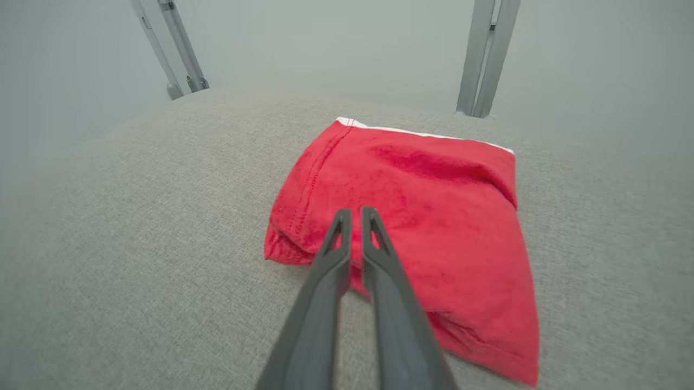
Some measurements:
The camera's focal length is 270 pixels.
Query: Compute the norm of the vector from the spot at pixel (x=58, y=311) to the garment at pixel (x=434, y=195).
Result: 11.6 inches
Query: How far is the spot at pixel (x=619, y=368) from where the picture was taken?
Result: 5.0 inches
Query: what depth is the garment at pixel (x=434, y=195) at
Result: 7.0 inches
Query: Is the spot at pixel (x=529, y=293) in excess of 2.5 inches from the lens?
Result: yes
